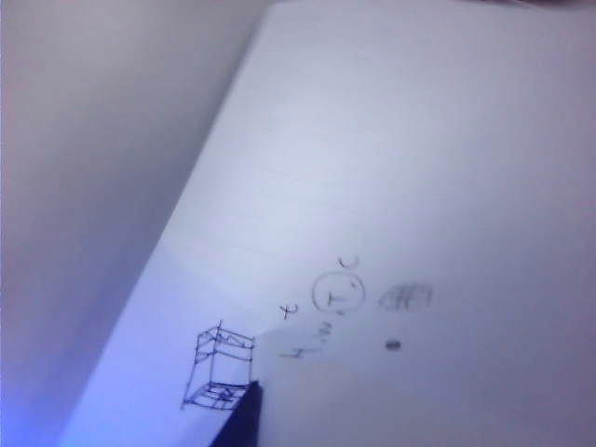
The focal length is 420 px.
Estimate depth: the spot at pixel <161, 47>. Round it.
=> The scene depth at the spot at pixel <161, 47> is 26 centimetres.
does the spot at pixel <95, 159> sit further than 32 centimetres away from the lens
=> no
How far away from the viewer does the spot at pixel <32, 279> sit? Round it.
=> The distance from the camera to the spot at pixel <32, 279> is 22 centimetres.
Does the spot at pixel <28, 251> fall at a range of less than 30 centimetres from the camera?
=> yes
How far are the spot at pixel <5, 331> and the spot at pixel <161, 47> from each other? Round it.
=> The estimated distance from the spot at pixel <161, 47> to the spot at pixel <5, 331> is 18 centimetres.
